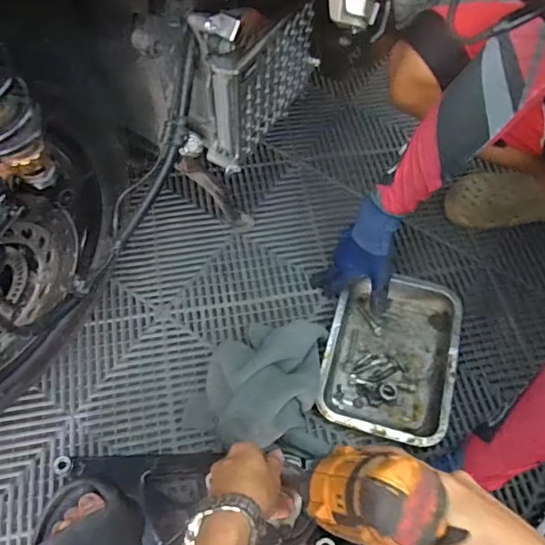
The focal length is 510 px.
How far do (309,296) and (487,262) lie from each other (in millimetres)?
321

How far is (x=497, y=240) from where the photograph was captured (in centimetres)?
89.6

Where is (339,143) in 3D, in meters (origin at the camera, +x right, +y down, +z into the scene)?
(0.129, -0.251, 0.983)

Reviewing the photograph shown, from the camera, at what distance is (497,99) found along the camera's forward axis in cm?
55.6

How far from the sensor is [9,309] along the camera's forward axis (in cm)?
49.2

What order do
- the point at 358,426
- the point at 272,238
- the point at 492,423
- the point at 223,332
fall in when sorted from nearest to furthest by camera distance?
1. the point at 492,423
2. the point at 358,426
3. the point at 223,332
4. the point at 272,238

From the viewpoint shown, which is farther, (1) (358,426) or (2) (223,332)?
(2) (223,332)

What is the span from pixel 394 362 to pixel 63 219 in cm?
51.4

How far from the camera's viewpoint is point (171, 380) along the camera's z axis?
0.759 m

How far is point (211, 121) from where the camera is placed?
1.895 feet

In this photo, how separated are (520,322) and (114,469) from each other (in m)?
0.661

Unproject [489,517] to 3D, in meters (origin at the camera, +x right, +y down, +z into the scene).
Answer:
(0.142, 0.160, 0.330)

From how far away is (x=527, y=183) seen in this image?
0.855m

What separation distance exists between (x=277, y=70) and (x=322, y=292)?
37.8 cm

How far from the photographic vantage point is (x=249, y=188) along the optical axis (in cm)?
92.9

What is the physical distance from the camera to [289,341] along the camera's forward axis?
28.94 inches

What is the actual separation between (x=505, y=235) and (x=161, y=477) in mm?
695

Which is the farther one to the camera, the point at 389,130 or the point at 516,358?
the point at 389,130

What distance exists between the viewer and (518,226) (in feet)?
2.971

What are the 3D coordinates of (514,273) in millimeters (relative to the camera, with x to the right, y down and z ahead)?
(417, 2, 871)

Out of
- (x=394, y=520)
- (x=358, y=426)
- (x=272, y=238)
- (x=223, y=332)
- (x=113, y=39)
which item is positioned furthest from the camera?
(x=272, y=238)

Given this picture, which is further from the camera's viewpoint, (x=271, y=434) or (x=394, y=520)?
(x=271, y=434)

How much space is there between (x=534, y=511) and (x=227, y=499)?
50.7cm
